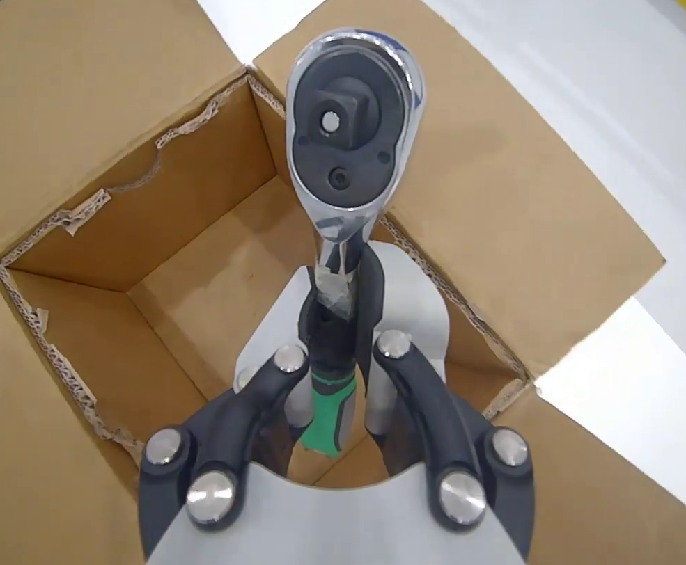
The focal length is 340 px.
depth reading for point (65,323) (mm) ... 251
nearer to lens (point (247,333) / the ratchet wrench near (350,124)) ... ratchet wrench near (350,124)
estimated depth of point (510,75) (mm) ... 1125
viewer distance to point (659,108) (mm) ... 1122
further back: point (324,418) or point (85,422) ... point (85,422)
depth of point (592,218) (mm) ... 219
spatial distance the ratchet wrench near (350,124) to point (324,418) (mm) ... 115
